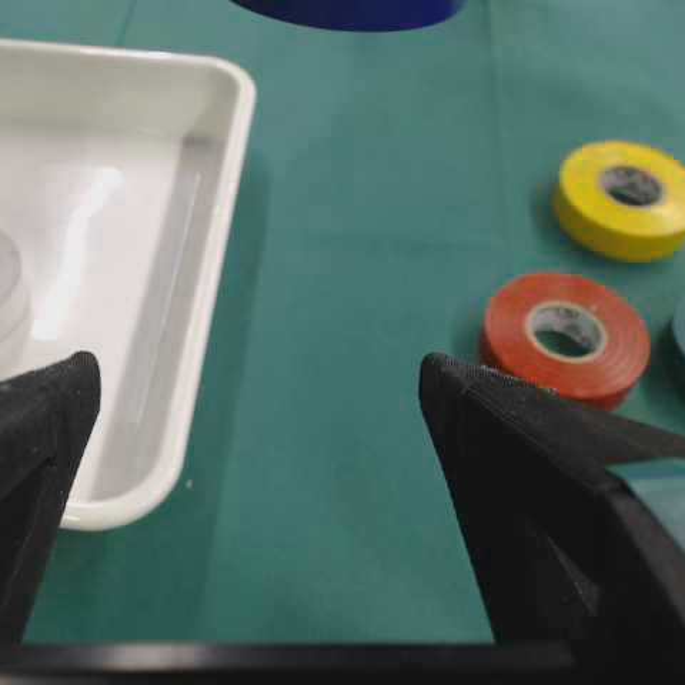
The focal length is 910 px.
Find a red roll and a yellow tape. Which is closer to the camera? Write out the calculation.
Red roll: at (565, 306), depth: about 42.9 cm
Yellow tape: at (628, 200), depth: about 50.3 cm
Compare the depths: 42.9 < 50.3
Answer: red roll
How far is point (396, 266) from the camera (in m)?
0.468
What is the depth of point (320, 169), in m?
0.514
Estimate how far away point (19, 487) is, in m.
0.137
